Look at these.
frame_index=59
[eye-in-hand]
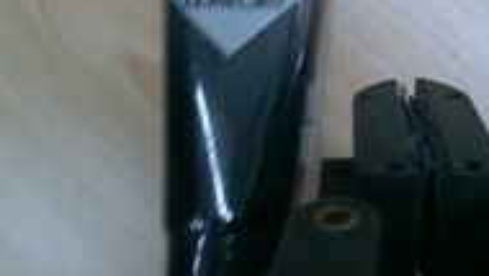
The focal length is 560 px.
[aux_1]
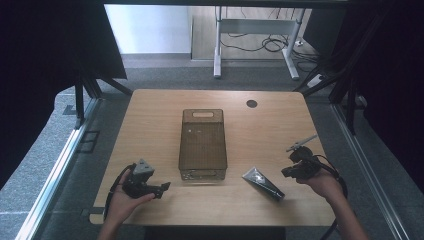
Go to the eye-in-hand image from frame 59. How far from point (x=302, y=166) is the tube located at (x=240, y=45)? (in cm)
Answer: 3.9 cm
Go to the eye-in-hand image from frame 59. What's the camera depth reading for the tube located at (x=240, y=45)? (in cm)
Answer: 16.3 cm
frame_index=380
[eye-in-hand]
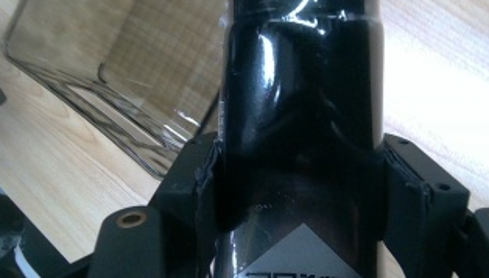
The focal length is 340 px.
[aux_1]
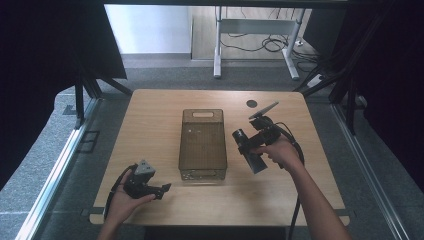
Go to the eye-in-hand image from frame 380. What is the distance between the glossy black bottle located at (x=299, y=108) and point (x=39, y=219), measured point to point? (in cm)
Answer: 31.3 cm
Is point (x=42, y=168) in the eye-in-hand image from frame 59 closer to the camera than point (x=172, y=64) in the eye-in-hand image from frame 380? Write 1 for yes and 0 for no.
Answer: 1
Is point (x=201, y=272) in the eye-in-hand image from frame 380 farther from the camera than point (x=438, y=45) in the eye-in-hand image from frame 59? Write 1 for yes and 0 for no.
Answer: 0
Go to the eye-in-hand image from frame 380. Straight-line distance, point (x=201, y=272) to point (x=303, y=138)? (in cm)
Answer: 3.8 cm
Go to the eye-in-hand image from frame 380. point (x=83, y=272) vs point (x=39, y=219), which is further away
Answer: point (x=39, y=219)
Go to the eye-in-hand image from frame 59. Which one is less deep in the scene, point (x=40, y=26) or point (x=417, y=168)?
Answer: point (x=417, y=168)
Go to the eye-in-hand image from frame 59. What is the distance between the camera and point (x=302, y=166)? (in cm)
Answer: 16.3 cm
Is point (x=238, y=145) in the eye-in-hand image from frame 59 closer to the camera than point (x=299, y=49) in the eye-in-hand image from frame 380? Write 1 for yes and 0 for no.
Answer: 0
